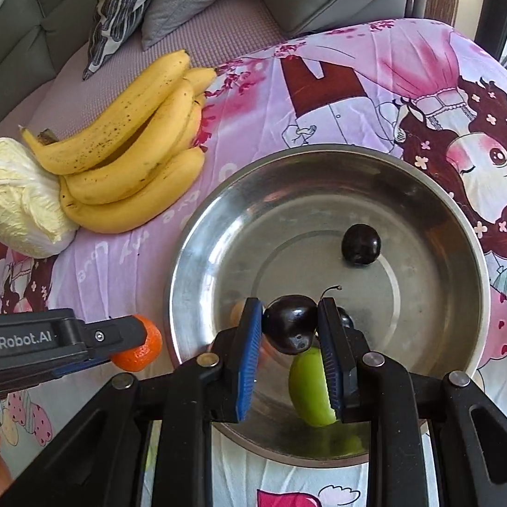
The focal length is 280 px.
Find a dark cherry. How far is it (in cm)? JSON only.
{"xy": [362, 241], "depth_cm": 19.4}
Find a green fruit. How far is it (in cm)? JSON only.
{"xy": [308, 388], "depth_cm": 16.1}
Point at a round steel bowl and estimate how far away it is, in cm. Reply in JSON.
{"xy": [266, 235], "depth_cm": 23.4}
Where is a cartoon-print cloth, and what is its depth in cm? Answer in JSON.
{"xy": [408, 89], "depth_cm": 26.0}
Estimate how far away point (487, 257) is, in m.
0.186
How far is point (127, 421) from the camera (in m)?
0.052
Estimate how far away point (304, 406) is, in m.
0.158
